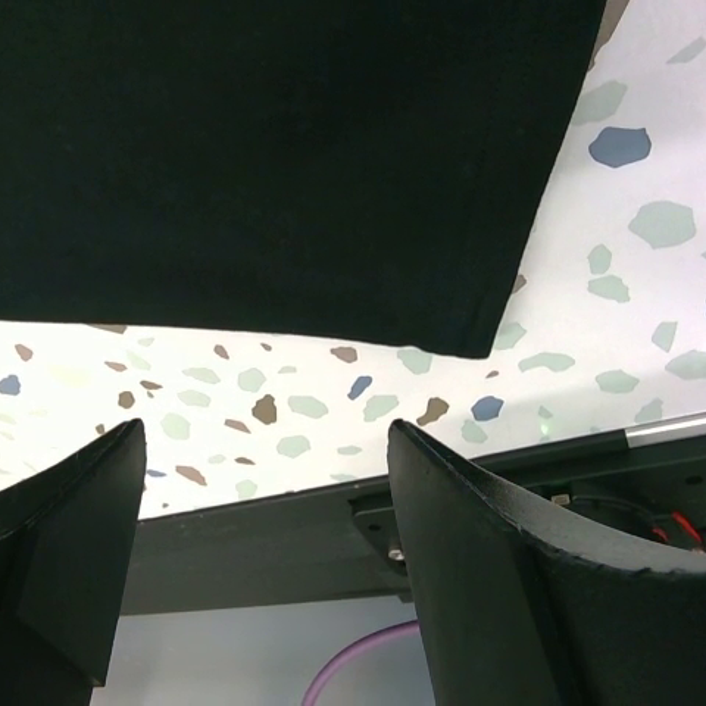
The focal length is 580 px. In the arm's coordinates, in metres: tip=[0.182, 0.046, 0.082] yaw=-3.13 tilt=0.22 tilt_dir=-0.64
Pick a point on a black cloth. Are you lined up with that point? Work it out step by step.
Black cloth: pixel (315, 168)
Going straight down, the gripper lands at: (304, 270)
Error right in the image ≈ 0.001 m
Error up in the image ≈ 0.038 m
Image right, in the arm's axes = (cos(yaw), sin(yaw)) = (cos(-3.13), sin(-3.13)) = (-1.000, -0.012)
Image up, in the arm's axes = (-sin(yaw), cos(yaw)) = (0.012, -1.000)
Move = error right × image right + error up × image up = 0.001 × (-1.000, -0.012) + 0.038 × (0.012, -1.000) = (-0.001, -0.038) m
New position = tip + move = (0.182, 0.046) + (-0.001, -0.038) = (0.181, 0.008) m
Length of the move = √((-0.001)² + (-0.038)²) = 0.038 m
Lined up (within 0.02 m)? 0.038 ≥ 0.02, so no
